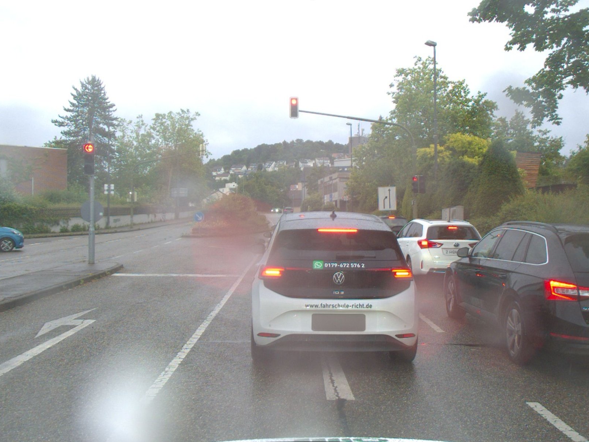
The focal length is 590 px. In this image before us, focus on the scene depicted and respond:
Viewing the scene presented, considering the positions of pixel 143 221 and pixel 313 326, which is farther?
pixel 143 221

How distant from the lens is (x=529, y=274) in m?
5.82

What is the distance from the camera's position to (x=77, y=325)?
8189 mm

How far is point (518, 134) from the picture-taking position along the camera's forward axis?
253 ft

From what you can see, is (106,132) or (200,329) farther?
(106,132)

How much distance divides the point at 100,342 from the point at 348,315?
3345 millimetres

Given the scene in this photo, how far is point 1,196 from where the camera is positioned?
1621 inches

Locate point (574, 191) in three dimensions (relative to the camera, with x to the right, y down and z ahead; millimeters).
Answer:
(10268, -1038, 21494)

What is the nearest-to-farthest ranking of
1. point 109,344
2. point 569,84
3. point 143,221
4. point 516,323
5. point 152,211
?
point 516,323, point 109,344, point 569,84, point 143,221, point 152,211

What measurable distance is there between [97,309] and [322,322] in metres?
5.25

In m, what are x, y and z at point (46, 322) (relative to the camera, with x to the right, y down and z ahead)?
(-3.52, 1.37, 8.52)

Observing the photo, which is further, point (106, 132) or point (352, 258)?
point (106, 132)

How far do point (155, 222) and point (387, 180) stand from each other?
30416 millimetres

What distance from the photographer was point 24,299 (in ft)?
33.0

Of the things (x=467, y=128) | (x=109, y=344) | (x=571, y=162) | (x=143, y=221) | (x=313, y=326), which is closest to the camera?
(x=313, y=326)

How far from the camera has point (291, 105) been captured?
2915 cm

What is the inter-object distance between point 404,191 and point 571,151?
17.9 meters

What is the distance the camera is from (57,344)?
710cm

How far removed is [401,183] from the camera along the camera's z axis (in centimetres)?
4232

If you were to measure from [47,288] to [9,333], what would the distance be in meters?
3.64

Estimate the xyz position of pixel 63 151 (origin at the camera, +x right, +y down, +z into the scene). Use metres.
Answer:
(-30.56, -8.69, 79.31)

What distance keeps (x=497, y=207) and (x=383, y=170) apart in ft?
75.1

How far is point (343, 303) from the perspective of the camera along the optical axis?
571 cm
